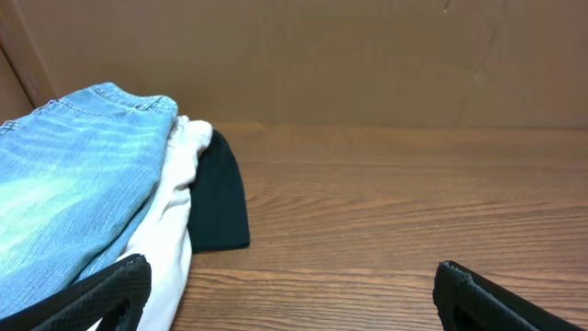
The left/right gap between the gripper fingers and the cream garment at (160, 239) measures 12.3 cm left.
The distance separating the black garment at (217, 221) from the fingertips is 26.0 cm.
The cream garment at (160, 239) lies ahead of the gripper tips, along the gripper axis, by 14.4 cm.
The lateral correction needed for the jeans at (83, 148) is to the left.
